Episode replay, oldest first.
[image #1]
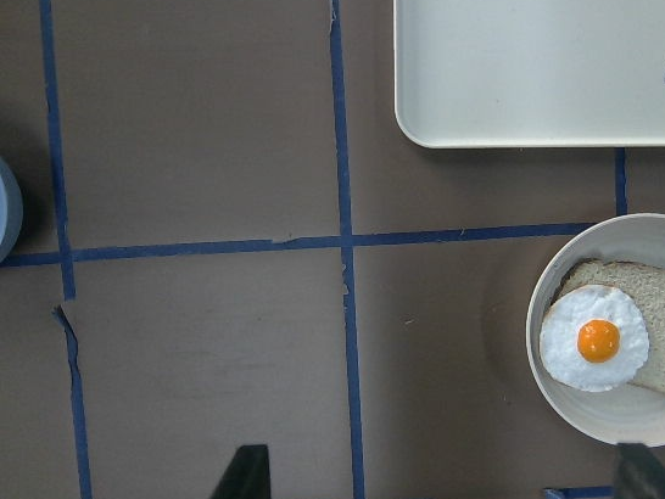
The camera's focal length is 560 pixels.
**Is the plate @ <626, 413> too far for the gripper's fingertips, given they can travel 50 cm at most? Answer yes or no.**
No.

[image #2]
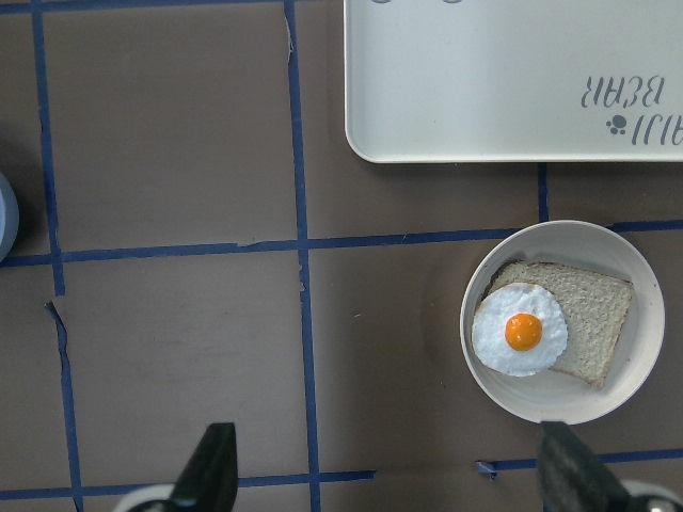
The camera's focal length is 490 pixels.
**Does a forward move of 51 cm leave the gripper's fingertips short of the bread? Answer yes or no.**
No.

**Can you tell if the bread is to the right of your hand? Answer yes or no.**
Yes.

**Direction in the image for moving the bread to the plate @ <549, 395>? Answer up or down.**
down

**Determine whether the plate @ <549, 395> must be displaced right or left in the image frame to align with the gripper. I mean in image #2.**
left

